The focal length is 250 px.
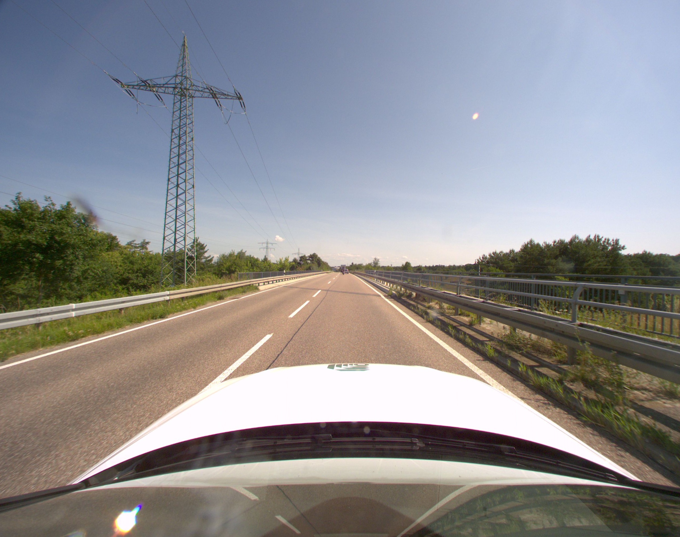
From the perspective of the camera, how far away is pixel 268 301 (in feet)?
41.0

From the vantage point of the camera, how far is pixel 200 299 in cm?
1183

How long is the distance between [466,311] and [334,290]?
12752mm

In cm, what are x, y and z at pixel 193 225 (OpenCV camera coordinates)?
(-2164, -584, 3630)

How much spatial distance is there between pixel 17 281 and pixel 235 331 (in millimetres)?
12116

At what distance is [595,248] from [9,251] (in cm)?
7401

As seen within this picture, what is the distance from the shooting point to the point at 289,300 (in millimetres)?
13024

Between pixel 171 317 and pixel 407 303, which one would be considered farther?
pixel 407 303

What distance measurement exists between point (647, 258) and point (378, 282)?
261ft

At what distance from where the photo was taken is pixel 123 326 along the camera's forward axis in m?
6.93

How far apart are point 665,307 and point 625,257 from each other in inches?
2617

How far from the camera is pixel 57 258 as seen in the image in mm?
11358

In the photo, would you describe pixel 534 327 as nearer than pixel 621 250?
Yes

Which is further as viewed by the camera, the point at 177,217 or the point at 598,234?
the point at 598,234

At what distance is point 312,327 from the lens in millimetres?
6832

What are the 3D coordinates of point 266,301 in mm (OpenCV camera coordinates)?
(-3805, 1669, 12432)

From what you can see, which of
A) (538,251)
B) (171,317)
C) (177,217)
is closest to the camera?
(171,317)

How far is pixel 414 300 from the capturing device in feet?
38.5

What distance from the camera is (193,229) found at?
3628cm

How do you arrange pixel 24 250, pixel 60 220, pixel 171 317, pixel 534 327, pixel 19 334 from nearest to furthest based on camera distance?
pixel 534 327
pixel 19 334
pixel 171 317
pixel 24 250
pixel 60 220

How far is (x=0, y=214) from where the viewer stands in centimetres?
1123

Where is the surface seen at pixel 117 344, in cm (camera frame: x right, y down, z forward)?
(-496, 167, 556)

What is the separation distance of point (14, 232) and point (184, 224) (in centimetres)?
2724
